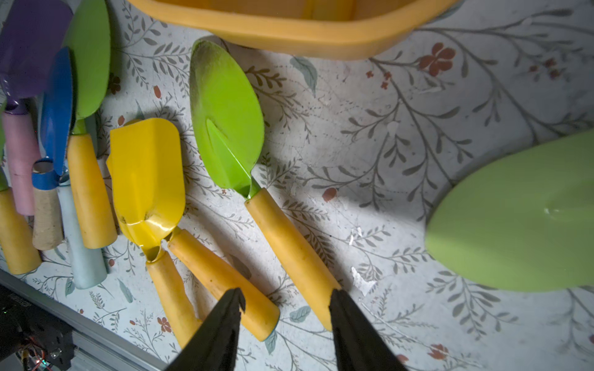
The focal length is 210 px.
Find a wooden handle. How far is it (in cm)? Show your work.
Location: (314, 281)
Endpoints: (284, 268), (312, 248)
Size in the image = sqrt((312 - 284)^2 + (268 - 248)^2) = 34 px
Actual size: about 2.2 cm
Distance = focal length * actual size / size in the image = 210 * 2.2 / 34 = 13.6 cm
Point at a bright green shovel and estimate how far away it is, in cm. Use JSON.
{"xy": [87, 35], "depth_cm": 16.2}
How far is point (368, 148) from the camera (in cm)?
13.5
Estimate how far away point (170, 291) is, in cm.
17.1
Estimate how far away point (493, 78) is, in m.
0.111
